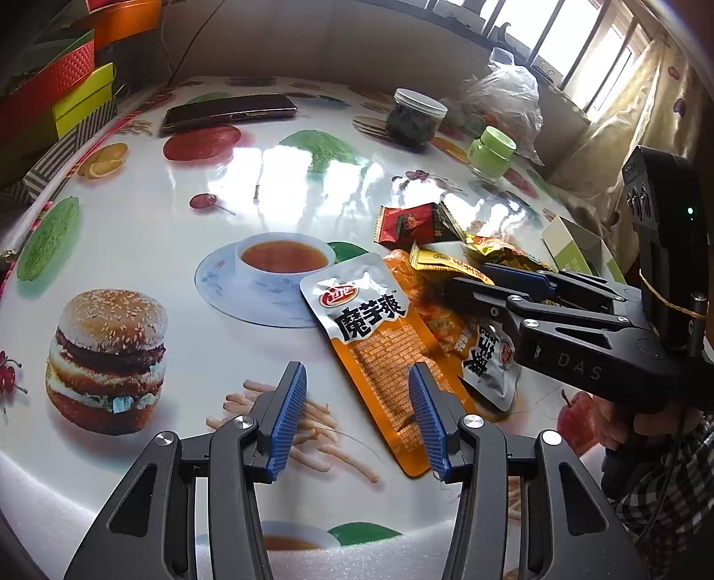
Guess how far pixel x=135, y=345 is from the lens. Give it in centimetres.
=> 10.8 centimetres
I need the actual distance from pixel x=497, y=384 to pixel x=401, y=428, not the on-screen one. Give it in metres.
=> 0.071 metres
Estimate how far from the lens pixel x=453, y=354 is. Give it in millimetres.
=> 147 millimetres
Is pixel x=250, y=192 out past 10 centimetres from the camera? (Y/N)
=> Y
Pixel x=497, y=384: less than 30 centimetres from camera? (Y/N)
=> Y
